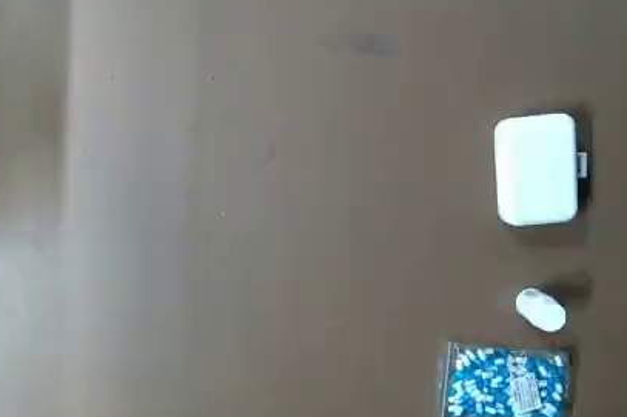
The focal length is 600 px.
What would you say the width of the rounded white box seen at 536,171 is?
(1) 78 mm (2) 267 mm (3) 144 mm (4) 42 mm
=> 1
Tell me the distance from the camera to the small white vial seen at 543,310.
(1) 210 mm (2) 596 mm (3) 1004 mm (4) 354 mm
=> 2
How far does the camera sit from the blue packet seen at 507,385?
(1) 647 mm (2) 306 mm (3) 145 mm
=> 1
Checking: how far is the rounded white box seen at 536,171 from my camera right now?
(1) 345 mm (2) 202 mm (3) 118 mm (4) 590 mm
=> 4
